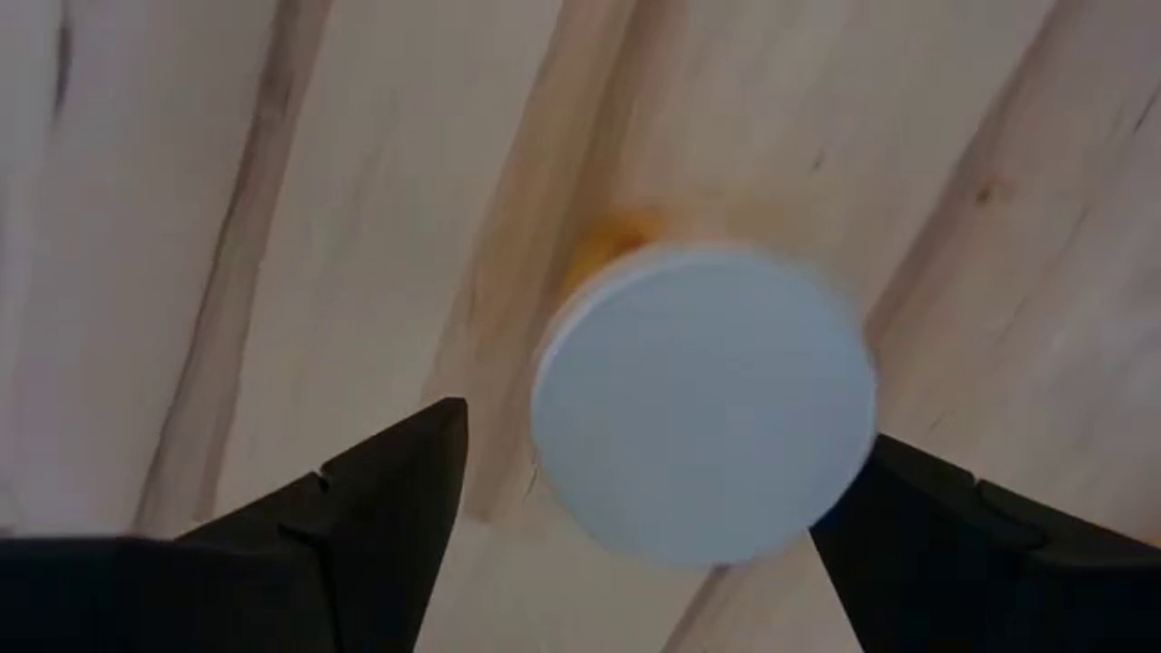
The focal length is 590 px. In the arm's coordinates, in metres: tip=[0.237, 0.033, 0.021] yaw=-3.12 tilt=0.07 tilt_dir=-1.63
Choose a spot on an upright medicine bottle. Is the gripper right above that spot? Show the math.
Upright medicine bottle: at (706, 403)
Spot straight below the gripper: (639, 434)
Offset right in the picture: about 0.006 m
Offset up in the picture: about 0.018 m
Picture right, in the arm's axes = (cos(yaw), sin(yaw)) = (cos(-3.12), sin(-3.12)) = (-1.000, -0.022)
Picture up, in the arm's axes = (-sin(yaw), cos(yaw)) = (0.022, -1.000)
Move = offset right * picture right + offset up * picture up = 0.006 * (-1.000, -0.022) + 0.018 * (0.022, -1.000) = (-0.006, -0.018) m
Goal = tip + move = (0.237, 0.033) + (-0.006, -0.018) = (0.231, 0.015) m
Length of the move = sqrt((-0.006)^2 + (-0.018)^2) = 0.019 m
Lined up (within 0.02 m)? 0.019 < 0.02, so yes
